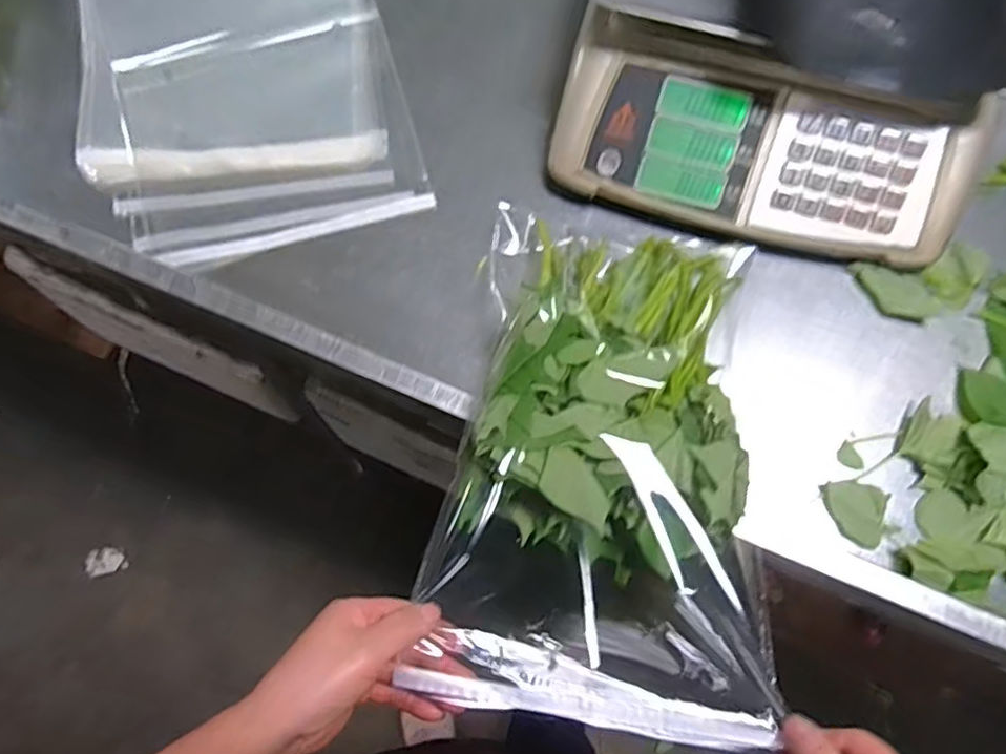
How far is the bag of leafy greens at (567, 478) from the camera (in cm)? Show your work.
Edge pixels: (588, 237), (588, 726)
Physical size ≈ 35.6 cm
Size in pixels = 726 − 237 = 489 px
Focal length ≈ 680 px
Depth = focal length × physical size ÷ size in pixels = 680 × 35.6 ÷ 489 = 49.5 cm
